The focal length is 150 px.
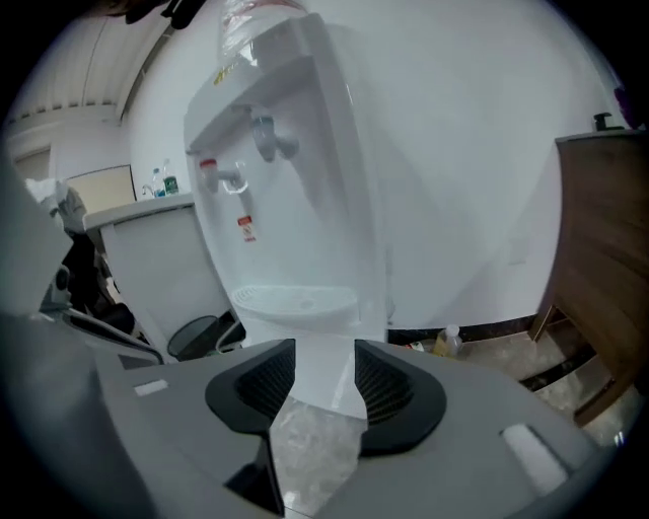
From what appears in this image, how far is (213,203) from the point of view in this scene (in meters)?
0.220

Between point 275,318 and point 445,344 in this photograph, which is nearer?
point 275,318

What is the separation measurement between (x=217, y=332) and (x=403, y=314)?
25.22 inches

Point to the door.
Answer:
(327, 374)

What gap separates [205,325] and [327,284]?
0.688 meters

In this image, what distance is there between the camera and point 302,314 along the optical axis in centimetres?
17.7

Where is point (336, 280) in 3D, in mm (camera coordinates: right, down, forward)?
(14, 26, 196)

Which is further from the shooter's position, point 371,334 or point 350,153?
point 371,334

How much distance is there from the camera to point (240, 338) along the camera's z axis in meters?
0.528

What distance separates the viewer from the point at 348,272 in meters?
0.184

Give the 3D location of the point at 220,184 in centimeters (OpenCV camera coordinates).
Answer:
(-16.8, -12.1, 20.4)

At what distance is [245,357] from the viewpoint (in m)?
0.072

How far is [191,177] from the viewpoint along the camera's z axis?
197mm

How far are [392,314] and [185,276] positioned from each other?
31.66 inches

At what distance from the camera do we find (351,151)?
114 mm

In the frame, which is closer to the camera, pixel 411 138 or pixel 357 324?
pixel 357 324

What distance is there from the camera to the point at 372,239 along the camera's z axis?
0.138 meters

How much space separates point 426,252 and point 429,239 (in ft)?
0.115
